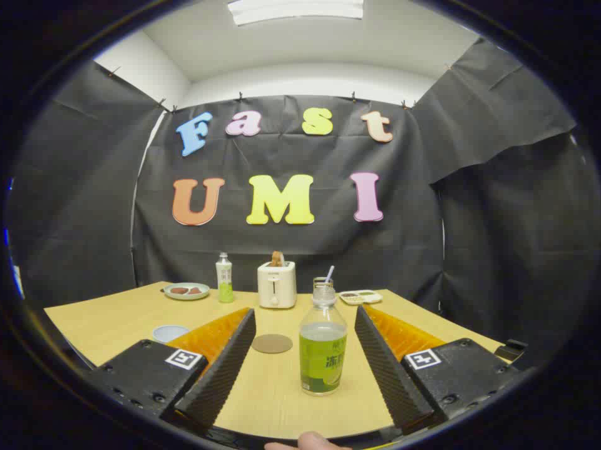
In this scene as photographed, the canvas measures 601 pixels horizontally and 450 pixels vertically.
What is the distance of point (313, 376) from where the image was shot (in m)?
0.190

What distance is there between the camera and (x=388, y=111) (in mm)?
1026

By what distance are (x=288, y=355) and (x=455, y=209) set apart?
3.182ft

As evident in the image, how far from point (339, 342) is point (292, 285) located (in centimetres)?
51.5

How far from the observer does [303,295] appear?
33.98 inches

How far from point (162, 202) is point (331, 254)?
100.1cm

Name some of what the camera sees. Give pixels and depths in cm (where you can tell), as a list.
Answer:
- glass cup (320, 282)
- white toaster (277, 284): 65.8 cm
- clear bottle (323, 350)
- pale round dish (169, 332)
- small tray (360, 296): 72.0 cm
- wooden table (109, 322)

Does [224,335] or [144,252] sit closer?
[224,335]

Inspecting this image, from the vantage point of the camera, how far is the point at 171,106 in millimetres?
1118

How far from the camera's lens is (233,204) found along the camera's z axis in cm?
98.5

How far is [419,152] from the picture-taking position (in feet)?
3.054

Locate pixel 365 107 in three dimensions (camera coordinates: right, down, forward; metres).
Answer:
(0.420, -0.894, 1.060)

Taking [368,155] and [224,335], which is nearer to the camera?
[224,335]

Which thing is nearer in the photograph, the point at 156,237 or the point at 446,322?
the point at 446,322

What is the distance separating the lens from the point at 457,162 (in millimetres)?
674

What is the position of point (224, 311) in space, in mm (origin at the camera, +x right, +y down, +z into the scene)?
(-254, 325, 574)

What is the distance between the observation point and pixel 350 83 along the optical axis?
3.689 feet

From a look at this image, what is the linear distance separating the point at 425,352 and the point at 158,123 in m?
1.800
